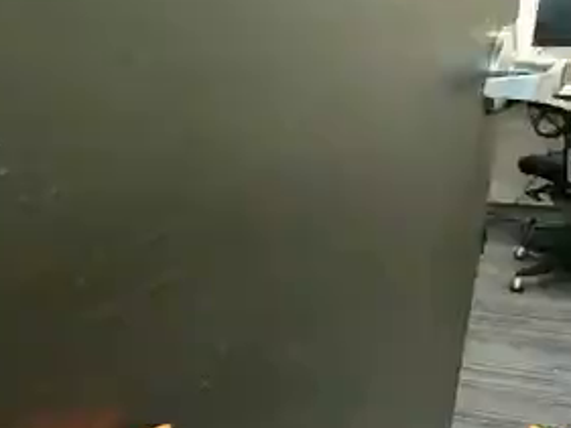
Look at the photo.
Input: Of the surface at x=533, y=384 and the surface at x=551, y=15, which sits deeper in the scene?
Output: The surface at x=551, y=15, it's more distant.
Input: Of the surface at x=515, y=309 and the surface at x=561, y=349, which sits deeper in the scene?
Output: The surface at x=515, y=309, it's more distant.
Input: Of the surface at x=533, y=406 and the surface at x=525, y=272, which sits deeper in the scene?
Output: The surface at x=525, y=272, it's more distant.
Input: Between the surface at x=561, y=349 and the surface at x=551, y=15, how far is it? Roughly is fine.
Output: roughly 164 centimetres
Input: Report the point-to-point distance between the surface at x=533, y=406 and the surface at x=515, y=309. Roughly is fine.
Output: 64 centimetres or so.
